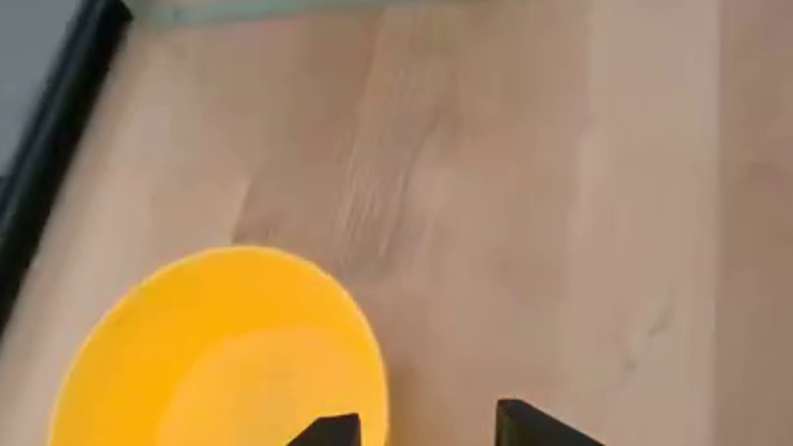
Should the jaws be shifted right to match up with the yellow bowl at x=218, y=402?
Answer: No.
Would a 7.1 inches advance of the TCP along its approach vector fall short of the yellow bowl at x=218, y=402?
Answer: No.
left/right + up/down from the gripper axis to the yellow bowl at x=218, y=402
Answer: Left: 2.6 inches and down: 2.4 inches.
